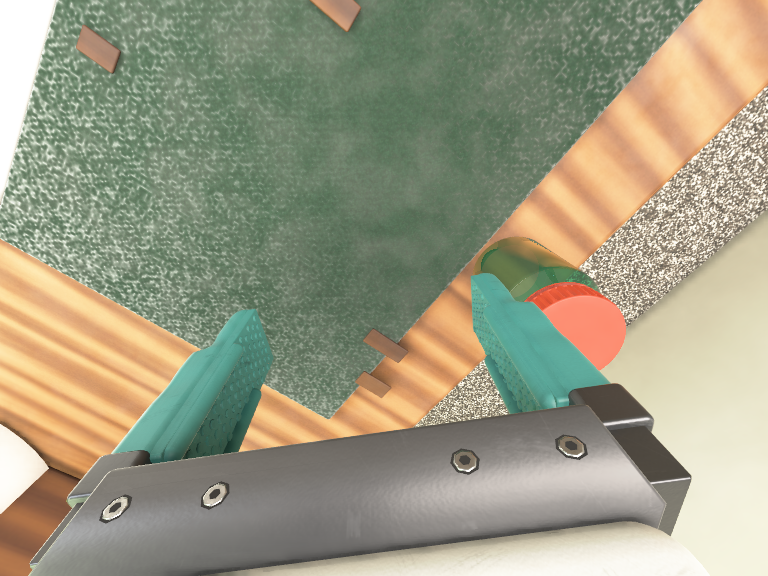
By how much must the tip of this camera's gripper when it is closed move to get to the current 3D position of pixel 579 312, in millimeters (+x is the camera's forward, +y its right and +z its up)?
(64, 135, -2)

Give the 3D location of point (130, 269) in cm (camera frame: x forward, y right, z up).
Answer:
(34.3, -26.0, 1.9)

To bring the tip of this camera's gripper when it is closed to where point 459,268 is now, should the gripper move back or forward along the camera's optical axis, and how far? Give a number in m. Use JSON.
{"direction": "forward", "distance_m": 0.184}

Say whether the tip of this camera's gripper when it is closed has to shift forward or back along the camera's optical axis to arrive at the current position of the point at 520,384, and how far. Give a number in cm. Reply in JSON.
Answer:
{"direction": "back", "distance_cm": 5.3}

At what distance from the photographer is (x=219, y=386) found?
0.345 ft

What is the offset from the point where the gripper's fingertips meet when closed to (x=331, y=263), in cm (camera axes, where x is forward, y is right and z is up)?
(18.4, -4.5, 3.9)

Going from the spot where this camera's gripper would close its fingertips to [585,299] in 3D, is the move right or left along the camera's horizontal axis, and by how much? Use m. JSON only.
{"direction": "right", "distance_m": 0.136}

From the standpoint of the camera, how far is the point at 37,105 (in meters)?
0.285

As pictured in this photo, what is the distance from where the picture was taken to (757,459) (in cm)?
73.4

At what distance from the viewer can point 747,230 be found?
40.50 inches

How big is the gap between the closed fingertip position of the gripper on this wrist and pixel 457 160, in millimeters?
206

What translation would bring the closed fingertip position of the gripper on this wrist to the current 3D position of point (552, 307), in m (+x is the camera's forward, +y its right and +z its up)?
(0.063, 0.116, 0.001)

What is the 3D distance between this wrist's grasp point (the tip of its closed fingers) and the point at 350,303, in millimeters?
204

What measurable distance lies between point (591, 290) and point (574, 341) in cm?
3.6

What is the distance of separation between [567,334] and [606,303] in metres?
0.031

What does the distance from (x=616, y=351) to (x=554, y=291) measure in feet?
0.197

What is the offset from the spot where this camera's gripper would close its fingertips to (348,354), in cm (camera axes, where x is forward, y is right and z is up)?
(22.7, -3.3, -6.2)

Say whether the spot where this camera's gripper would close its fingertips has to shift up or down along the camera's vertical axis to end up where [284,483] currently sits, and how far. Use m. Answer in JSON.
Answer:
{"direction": "down", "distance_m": 0.020}

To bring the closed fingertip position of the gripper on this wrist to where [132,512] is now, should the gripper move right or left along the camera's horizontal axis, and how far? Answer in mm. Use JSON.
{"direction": "left", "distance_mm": 35}

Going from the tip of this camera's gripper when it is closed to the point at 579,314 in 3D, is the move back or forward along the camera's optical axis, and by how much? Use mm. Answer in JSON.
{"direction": "forward", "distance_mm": 65}
